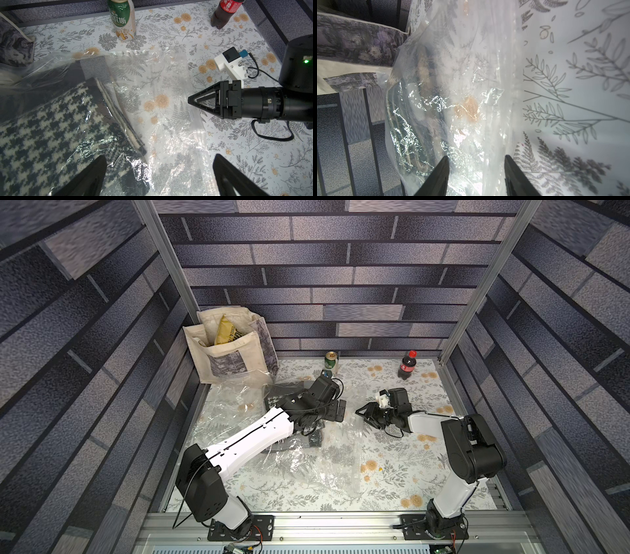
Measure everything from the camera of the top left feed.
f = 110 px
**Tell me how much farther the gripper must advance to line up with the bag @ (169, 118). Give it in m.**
That'd be 0.187 meters.

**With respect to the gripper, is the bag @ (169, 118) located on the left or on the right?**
Right!

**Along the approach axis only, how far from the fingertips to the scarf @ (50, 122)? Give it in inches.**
Approx. 3.3 inches.

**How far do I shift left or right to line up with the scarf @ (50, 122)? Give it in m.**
Approximately 0.180 meters to the left.

